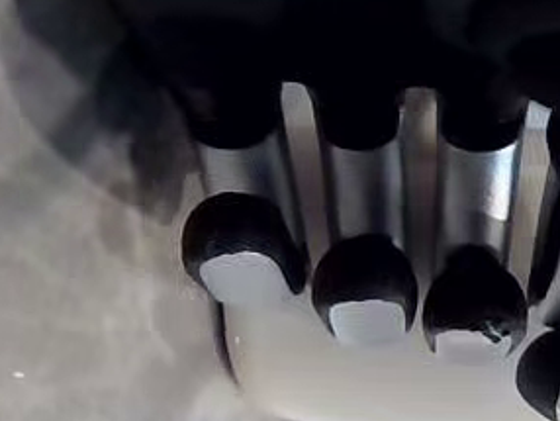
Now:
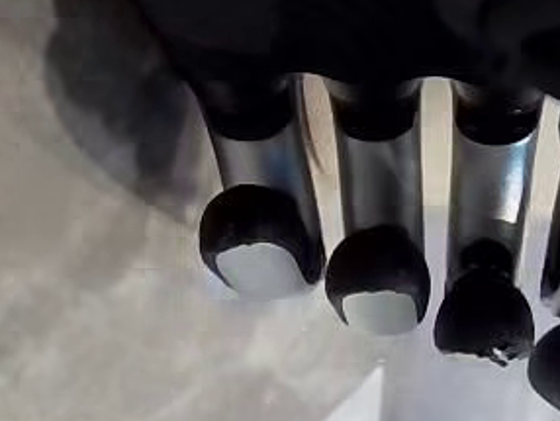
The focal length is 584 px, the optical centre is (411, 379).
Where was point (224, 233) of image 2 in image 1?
moved
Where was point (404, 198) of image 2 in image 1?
moved
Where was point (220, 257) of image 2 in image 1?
moved
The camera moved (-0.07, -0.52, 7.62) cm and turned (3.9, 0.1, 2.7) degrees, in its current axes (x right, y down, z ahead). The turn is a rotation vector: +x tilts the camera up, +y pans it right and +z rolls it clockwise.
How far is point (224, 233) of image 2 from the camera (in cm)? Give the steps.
In image 1: it moved, so can't triangulate
Estimated depth ≈ 9.3 cm
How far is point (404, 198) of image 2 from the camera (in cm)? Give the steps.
In image 1: it moved, so can't triangulate
Estimated depth ≈ 10.8 cm
